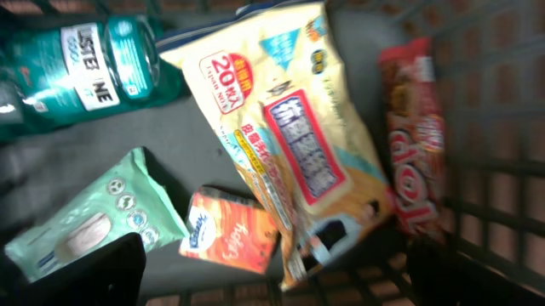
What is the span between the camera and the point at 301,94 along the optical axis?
20.9 cm

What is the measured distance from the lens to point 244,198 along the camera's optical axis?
23.9 centimetres

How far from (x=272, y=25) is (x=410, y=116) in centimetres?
13.2

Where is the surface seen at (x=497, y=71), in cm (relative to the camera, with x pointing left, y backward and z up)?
(-13.9, -17.1, 5.1)

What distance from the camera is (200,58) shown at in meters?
0.18

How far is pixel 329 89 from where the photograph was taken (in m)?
0.22

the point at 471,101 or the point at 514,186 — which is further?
the point at 471,101

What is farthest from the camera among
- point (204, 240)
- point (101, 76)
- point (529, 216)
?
point (204, 240)

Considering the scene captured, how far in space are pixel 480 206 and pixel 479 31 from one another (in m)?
0.12

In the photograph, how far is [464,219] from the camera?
0.20 metres

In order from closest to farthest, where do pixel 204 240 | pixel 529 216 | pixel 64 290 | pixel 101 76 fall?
1. pixel 64 290
2. pixel 529 216
3. pixel 101 76
4. pixel 204 240

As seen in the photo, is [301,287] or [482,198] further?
[301,287]

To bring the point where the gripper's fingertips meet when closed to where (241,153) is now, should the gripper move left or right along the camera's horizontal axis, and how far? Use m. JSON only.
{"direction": "left", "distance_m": 0.021}

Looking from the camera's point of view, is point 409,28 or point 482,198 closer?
point 482,198

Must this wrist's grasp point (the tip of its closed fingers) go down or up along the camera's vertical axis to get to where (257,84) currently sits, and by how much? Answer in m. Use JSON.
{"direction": "up", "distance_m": 0.082}

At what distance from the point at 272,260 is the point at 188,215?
87 millimetres

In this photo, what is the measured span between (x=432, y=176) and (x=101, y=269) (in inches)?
8.88

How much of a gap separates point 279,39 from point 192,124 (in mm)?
100

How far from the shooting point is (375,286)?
22.2cm

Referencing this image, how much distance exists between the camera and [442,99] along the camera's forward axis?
0.21 meters

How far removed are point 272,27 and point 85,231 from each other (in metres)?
0.20

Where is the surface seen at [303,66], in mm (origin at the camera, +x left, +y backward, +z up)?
(-22, -207, 65)

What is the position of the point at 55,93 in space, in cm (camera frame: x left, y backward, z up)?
(14.9, -18.6, 4.1)

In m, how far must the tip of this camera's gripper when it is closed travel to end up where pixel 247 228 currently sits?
0.13

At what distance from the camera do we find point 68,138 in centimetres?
22.2

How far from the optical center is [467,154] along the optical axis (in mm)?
198

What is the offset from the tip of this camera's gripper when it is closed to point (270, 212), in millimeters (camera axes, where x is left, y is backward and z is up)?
(2, -99, -8)
